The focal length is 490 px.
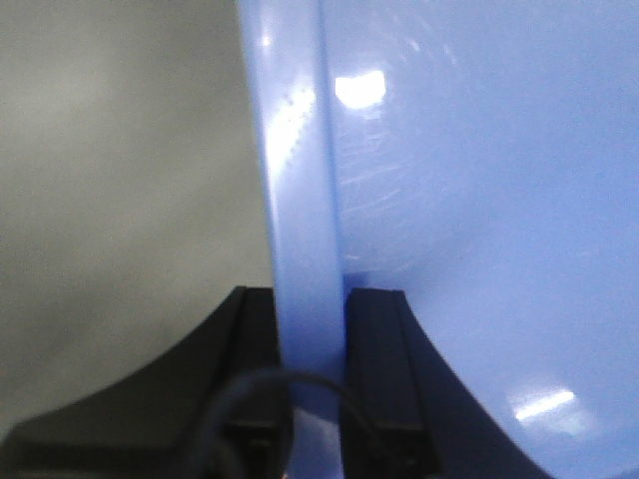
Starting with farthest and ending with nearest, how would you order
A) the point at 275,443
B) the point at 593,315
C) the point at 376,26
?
the point at 593,315, the point at 376,26, the point at 275,443

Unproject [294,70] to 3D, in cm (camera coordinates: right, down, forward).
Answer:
(-0.2, -2.5, 8.2)

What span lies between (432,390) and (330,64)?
82 mm

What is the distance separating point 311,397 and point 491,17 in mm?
101

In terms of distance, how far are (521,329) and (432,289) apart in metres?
0.033

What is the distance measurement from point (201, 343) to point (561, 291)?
4.53 inches

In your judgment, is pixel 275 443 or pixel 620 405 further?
pixel 620 405

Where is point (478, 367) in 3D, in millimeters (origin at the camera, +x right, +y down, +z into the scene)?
(54, 48, 158)

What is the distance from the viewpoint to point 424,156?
5.20 inches

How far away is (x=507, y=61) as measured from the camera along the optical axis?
12.6 centimetres

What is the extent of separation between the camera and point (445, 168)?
134 mm

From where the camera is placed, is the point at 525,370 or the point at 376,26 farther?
the point at 525,370

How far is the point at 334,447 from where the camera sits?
0.100m

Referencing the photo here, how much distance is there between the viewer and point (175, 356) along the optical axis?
0.265ft

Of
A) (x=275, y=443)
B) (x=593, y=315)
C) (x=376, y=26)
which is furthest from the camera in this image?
(x=593, y=315)

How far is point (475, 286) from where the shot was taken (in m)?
0.147

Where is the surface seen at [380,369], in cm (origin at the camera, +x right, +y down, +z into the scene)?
(1.2, 2.5, 8.0)

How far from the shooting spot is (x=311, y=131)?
0.086m

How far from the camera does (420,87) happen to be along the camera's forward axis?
0.126 m

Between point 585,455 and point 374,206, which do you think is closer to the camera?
point 374,206

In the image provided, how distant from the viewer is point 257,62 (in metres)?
0.083

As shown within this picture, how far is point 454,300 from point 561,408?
0.060 metres
